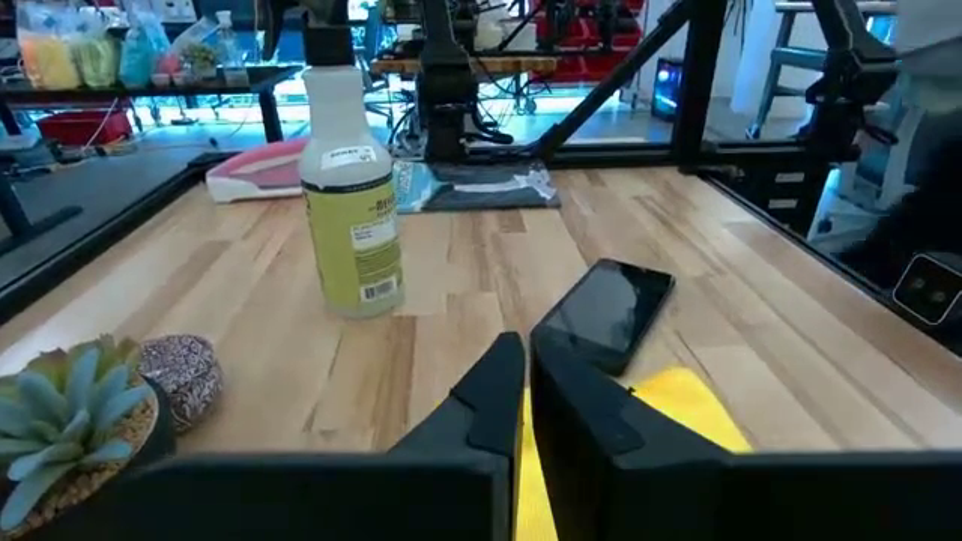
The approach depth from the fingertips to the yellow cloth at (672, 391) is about 17.4 cm.
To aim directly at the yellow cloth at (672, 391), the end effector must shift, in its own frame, down.
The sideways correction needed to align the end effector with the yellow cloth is 11.1 cm to the right.
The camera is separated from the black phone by 38.8 cm.
